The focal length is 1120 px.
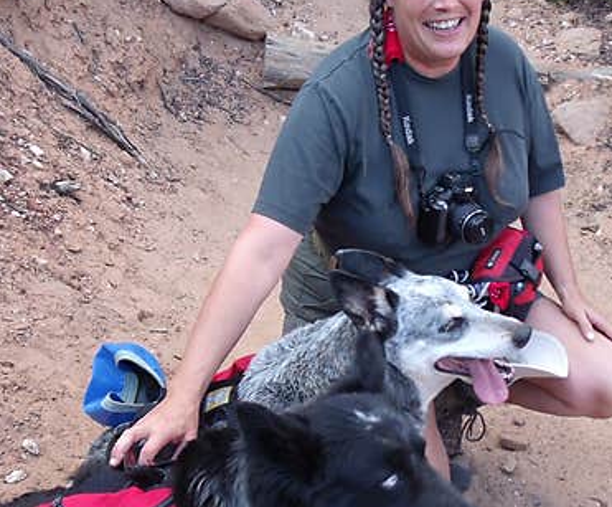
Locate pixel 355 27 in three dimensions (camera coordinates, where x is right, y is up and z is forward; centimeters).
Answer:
(33, 145, 740)

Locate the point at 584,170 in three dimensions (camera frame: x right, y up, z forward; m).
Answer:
(1.51, 0.45, 6.02)

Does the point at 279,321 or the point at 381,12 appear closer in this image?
the point at 381,12

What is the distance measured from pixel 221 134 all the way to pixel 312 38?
108cm

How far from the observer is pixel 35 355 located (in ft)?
15.2

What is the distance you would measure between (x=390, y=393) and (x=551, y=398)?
1108 mm

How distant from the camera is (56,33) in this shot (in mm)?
6296

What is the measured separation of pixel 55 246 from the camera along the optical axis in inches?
206

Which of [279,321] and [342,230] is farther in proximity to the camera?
[279,321]

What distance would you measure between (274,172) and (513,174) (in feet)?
2.75

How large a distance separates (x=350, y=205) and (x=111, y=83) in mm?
3038

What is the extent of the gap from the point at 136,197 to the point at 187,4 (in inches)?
62.1

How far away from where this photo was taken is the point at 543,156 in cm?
396

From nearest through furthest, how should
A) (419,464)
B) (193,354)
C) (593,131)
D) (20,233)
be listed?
(419,464) < (193,354) < (20,233) < (593,131)

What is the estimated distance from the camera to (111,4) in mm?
6614

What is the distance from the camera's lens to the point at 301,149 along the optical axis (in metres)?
3.45

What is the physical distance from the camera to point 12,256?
16.6 ft

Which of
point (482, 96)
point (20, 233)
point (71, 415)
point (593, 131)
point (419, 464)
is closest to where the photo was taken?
point (419, 464)

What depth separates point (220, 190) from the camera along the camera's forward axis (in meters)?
6.09

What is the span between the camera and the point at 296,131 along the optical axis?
3.48 m

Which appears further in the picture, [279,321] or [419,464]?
[279,321]

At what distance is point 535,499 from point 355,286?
54.2 inches

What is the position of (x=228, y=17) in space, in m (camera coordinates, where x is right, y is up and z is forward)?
(-0.45, 1.40, 6.92)
